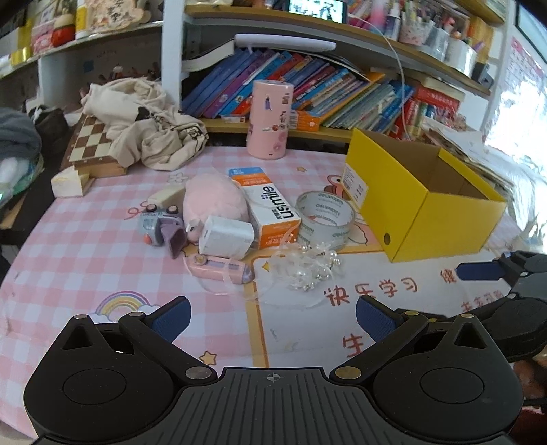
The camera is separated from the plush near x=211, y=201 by 27.8 cm.
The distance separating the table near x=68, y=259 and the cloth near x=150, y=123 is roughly 29.4 cm.
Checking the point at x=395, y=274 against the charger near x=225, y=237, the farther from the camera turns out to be the point at x=395, y=274.
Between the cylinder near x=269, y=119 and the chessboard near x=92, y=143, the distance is 35.9 cm.
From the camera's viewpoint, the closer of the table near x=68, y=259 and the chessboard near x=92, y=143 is the table.
